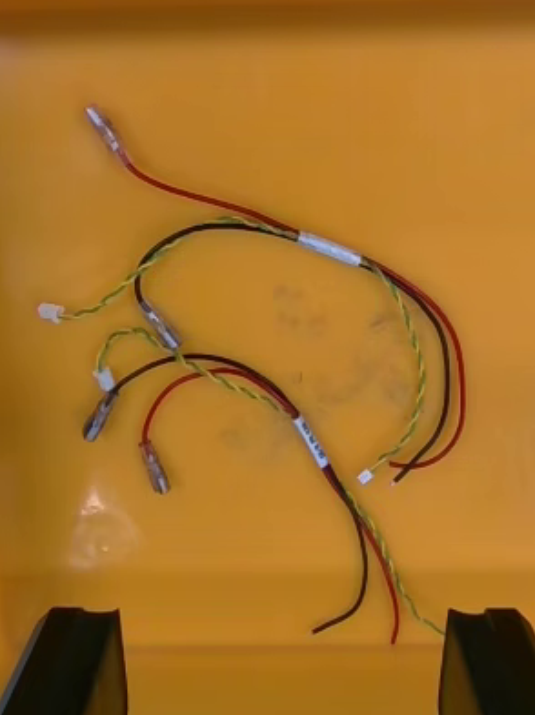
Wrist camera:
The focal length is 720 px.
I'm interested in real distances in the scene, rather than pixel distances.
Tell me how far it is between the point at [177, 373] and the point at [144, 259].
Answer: 1.9 in
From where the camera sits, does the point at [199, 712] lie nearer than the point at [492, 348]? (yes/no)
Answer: No
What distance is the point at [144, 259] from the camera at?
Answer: 10.0 in
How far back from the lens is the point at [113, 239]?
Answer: 10.0 in
